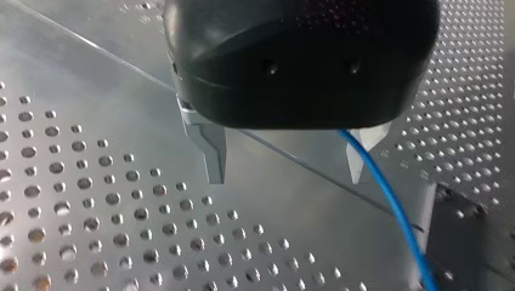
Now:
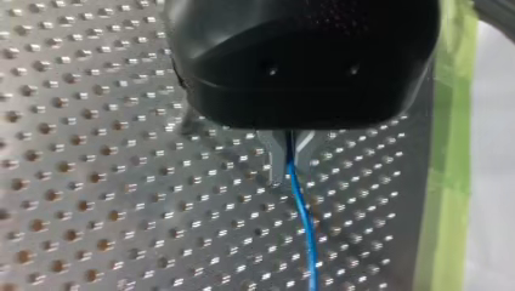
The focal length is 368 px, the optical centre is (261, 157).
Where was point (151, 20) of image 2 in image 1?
out of view
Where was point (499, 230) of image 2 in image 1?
out of view
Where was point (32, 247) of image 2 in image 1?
out of view
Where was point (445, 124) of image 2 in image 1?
out of view
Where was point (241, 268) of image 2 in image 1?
out of view
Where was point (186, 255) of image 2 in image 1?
out of view
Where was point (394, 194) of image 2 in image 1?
out of view
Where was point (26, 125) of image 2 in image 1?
out of view
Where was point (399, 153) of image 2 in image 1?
out of view
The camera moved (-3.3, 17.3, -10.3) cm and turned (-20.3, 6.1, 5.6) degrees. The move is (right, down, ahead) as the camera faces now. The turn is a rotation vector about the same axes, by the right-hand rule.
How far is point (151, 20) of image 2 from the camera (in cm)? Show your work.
Same point in image 1: out of view, so can't triangulate
Depth ≈ 28.9 cm
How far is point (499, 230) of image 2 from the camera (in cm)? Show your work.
Same point in image 1: out of view, so can't triangulate
Depth ≈ 36.2 cm
